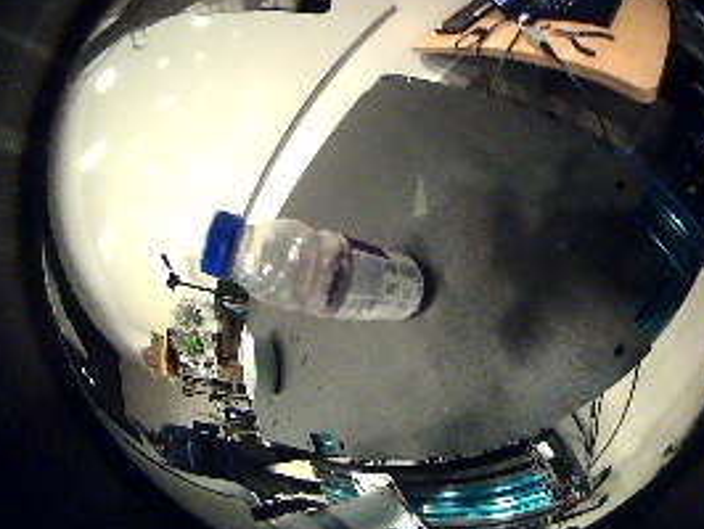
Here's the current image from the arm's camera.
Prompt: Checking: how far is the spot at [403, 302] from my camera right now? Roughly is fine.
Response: 18 cm or so.

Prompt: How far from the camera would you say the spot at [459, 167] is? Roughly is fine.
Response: Maybe 20 cm.

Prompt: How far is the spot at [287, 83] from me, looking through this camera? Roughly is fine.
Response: Looks like 54 cm.

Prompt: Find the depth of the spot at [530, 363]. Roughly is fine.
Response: 11 cm from the camera.

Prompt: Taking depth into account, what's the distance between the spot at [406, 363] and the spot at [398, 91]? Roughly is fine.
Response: 57 cm or so.

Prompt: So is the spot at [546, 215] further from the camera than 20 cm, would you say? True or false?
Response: False

